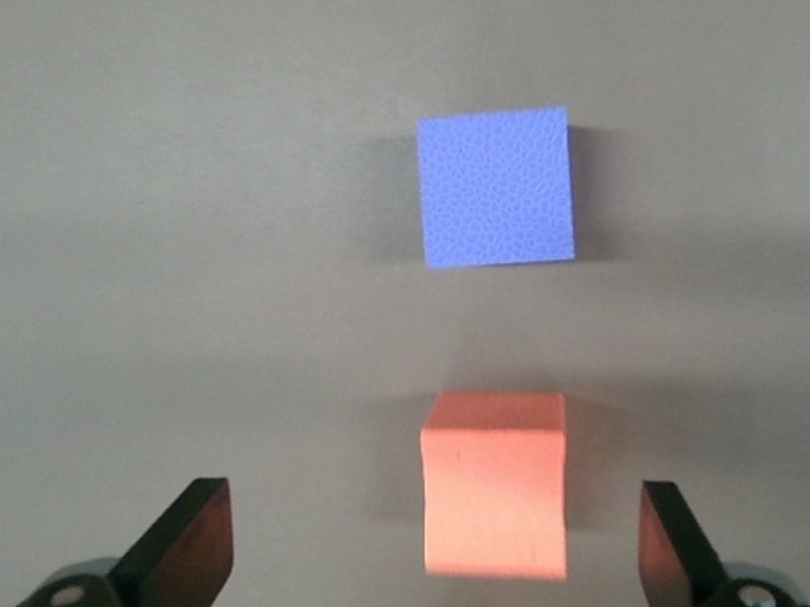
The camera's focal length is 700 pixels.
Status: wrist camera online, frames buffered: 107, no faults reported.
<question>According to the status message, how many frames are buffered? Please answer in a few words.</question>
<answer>107 frames</answer>
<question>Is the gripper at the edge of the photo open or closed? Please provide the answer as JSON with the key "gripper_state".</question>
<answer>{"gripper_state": "open"}</answer>
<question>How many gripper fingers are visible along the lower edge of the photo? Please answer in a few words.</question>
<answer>Two gripper fingers</answer>
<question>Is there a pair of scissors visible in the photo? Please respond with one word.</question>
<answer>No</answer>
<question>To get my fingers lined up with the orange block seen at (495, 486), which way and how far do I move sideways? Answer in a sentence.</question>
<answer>For the fingers to line up with the orange block seen at (495, 486), the hand should shift 17 millimeters right.</answer>
